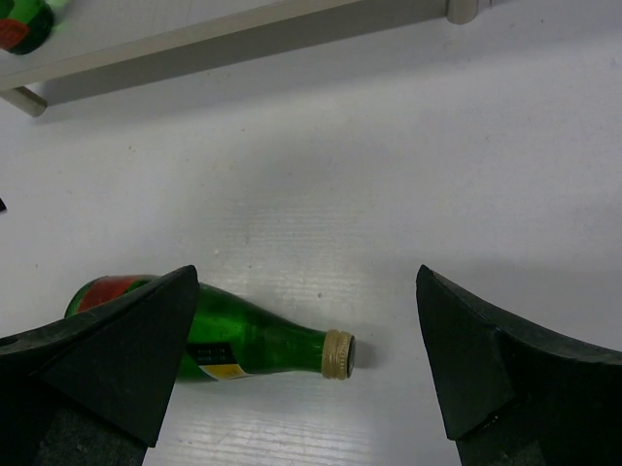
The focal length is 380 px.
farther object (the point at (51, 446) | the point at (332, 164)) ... The point at (332, 164).
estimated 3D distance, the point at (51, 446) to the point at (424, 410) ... 20.6 centimetres.
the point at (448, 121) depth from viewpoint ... 28.2 centimetres.
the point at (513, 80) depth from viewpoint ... 27.7 centimetres.
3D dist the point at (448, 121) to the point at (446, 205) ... 6.6 centimetres.
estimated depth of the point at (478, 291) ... 24.1 centimetres.
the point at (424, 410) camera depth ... 23.0 centimetres.
